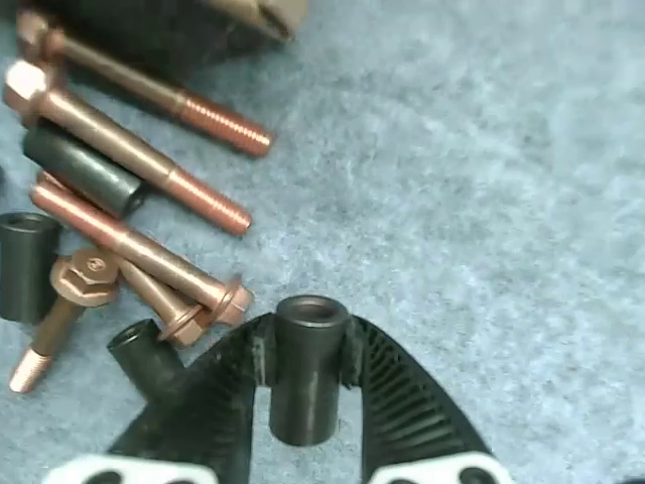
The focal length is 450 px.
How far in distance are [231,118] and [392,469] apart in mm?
106

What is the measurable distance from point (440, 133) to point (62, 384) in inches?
6.73

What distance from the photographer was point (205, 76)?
0.457 feet

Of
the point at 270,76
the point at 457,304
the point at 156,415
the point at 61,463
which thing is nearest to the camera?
the point at 156,415

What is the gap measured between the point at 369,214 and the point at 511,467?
12.2cm

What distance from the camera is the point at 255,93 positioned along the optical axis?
0.141 metres

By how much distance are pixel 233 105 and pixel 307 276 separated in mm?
63

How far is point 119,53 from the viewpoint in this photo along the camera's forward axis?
0.435 feet

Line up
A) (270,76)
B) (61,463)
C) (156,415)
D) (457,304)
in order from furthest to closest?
(61,463), (457,304), (270,76), (156,415)

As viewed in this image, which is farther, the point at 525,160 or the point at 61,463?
the point at 61,463

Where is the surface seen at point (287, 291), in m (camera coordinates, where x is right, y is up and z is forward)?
(-0.017, -0.018, 0.164)

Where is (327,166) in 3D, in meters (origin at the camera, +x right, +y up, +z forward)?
(-0.002, 0.025, 0.148)

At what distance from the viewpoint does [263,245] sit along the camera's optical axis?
158 millimetres

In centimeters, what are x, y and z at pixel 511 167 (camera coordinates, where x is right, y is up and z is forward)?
(5.7, 2.4, 14.6)

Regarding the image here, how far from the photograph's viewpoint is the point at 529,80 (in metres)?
0.137

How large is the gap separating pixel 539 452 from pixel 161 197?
0.175 metres

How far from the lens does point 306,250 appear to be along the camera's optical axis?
0.159 metres

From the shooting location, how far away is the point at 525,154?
0.476 ft

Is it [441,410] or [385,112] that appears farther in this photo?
[385,112]

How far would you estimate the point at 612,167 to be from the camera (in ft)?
0.478

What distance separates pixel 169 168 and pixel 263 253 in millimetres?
42

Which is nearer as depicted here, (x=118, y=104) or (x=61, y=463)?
(x=118, y=104)

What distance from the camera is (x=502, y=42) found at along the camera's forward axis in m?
0.134
